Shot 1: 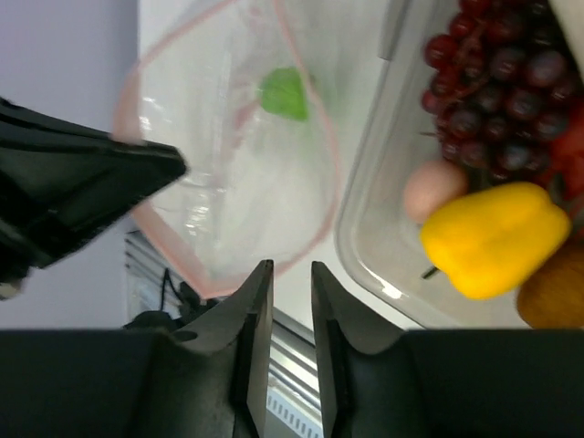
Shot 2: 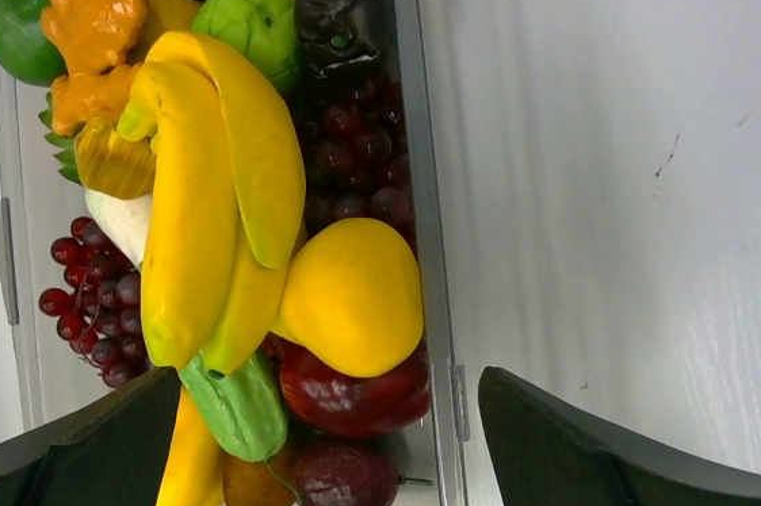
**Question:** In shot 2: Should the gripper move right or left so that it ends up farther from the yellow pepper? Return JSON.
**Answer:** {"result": "right"}

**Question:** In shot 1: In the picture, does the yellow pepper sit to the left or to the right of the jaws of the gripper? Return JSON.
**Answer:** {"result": "right"}

